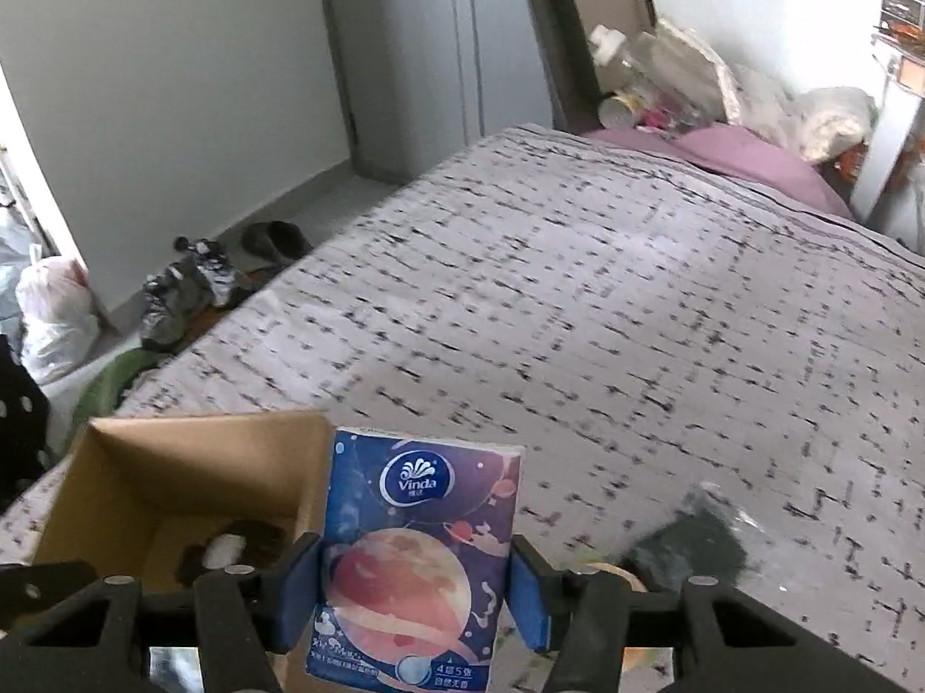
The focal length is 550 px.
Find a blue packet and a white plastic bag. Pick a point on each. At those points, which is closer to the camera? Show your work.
Blue packet: pixel (419, 513), depth ≈ 12.3 cm
White plastic bag: pixel (53, 296), depth ≈ 110.0 cm
Depths: 12.3 < 110.0
Closer to the camera: blue packet
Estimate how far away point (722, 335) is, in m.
0.384
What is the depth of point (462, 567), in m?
0.119
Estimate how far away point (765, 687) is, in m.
0.052
